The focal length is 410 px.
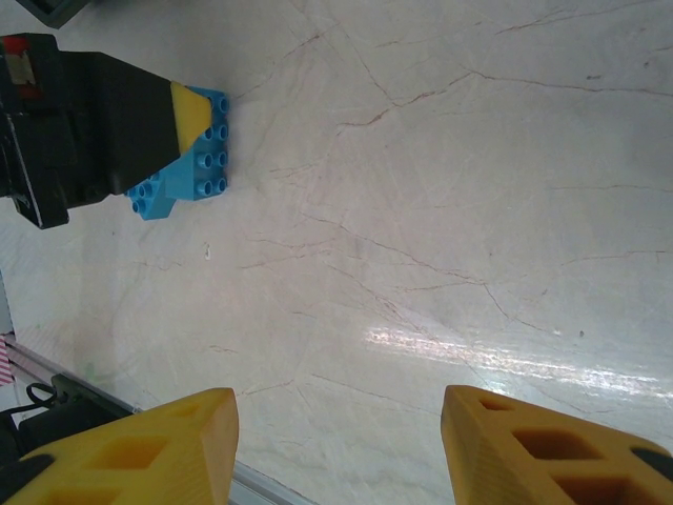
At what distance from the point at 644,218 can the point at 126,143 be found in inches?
8.08

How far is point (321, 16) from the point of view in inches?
7.88

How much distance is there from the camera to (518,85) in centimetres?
15.4

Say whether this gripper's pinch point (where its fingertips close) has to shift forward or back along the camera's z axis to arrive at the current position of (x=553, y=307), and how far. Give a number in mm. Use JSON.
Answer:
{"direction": "forward", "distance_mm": 69}

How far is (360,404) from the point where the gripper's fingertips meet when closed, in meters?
0.148

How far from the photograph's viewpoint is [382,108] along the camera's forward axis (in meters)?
0.190

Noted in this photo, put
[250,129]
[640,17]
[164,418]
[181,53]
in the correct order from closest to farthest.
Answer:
[164,418] → [640,17] → [250,129] → [181,53]

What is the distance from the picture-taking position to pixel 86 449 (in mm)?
65

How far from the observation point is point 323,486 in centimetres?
26.4

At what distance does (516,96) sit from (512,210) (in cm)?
4.3

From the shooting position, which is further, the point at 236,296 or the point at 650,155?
the point at 236,296

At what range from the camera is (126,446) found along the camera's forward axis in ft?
0.232

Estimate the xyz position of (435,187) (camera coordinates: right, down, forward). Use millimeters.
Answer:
(46, -29, 182)

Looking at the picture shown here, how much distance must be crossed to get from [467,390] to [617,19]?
0.434 ft

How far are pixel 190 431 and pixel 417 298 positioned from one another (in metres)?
0.143

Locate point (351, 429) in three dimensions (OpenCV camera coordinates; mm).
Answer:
(12, 102, 239)

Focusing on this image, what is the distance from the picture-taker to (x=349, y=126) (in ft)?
0.664

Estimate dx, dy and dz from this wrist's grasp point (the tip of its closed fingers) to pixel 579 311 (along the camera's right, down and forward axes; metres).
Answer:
(0.093, -0.013, 0.063)

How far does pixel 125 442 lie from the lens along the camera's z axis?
70mm

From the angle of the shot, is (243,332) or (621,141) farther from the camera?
(243,332)

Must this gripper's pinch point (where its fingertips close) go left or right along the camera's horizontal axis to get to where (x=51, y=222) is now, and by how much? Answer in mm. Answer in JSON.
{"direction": "left", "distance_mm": 107}

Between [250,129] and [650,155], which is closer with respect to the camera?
[650,155]

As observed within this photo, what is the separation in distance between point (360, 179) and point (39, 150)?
0.432ft

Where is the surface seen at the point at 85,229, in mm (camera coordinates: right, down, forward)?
(-244, -24, 407)

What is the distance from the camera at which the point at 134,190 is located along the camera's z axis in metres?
0.298

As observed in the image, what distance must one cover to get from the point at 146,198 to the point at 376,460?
226 mm

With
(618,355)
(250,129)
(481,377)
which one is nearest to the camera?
(618,355)
